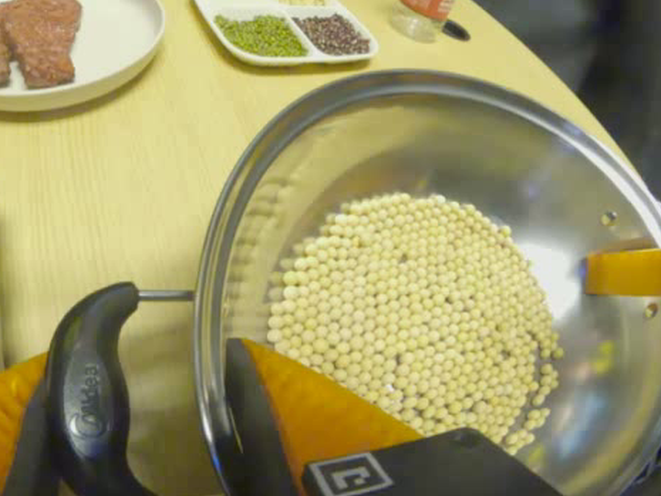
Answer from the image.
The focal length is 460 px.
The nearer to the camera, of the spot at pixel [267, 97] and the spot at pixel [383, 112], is the spot at pixel [383, 112].
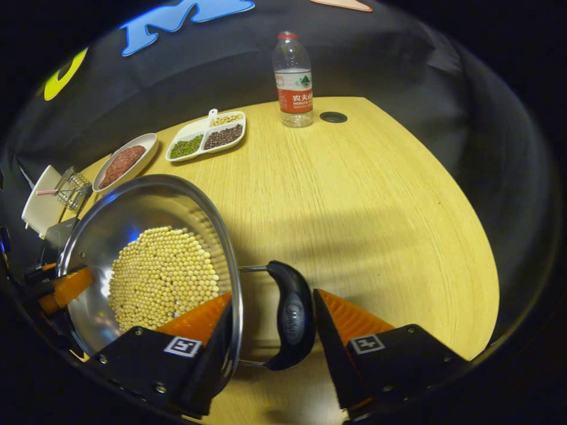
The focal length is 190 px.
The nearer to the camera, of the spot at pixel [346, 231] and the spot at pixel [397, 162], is the spot at pixel [346, 231].
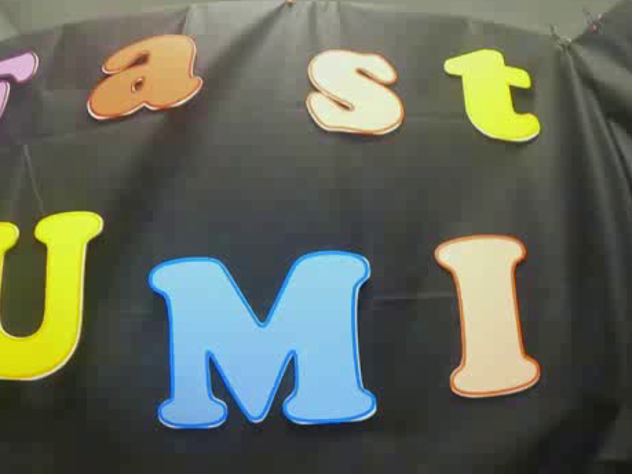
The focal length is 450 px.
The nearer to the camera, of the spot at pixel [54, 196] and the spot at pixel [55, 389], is the spot at pixel [55, 389].
